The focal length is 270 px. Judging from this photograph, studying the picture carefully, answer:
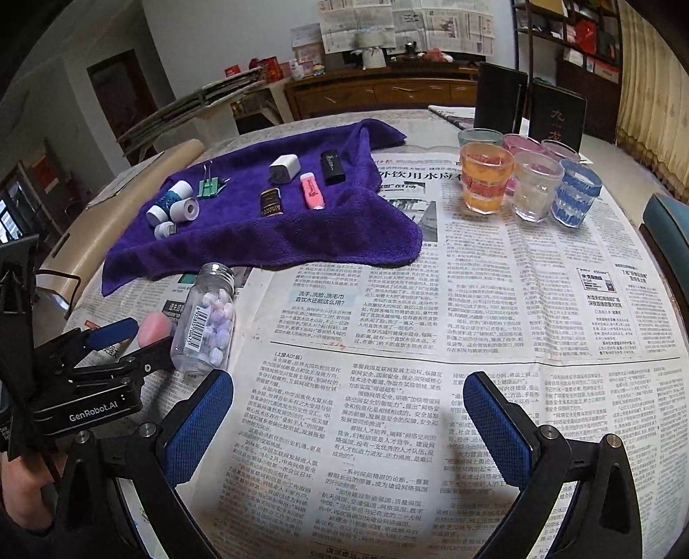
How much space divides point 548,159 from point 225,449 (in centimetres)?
33.4

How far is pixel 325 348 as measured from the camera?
16.0 centimetres

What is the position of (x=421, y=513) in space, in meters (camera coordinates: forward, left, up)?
(0.089, -0.037, -0.111)

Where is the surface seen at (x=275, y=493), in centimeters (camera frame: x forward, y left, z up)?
(10.6, 3.7, -11.2)

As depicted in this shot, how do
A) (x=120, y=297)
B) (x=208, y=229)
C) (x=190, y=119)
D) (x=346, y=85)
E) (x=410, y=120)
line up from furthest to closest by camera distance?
(x=346, y=85), (x=190, y=119), (x=410, y=120), (x=120, y=297), (x=208, y=229)

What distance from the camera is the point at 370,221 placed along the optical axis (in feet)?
0.636

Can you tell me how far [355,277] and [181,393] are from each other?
15.3 cm

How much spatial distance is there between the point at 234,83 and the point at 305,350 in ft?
5.531

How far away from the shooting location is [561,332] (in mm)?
131

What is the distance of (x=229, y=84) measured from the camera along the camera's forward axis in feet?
3.735

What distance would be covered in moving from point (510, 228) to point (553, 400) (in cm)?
14.6

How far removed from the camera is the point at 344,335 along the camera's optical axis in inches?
6.46

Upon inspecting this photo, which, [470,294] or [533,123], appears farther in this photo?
[533,123]

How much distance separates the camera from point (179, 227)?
0.301 metres

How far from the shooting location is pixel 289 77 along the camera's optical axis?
5.957ft

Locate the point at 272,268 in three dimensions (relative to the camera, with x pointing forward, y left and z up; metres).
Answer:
(0.216, 0.058, 0.009)

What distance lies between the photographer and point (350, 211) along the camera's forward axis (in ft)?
0.611

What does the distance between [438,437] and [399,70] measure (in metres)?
2.115

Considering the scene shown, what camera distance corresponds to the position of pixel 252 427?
0.439ft

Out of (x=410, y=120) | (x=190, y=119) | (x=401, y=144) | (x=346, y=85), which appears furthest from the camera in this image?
(x=346, y=85)

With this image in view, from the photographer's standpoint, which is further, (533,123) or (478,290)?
(533,123)

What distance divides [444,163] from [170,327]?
32.1cm
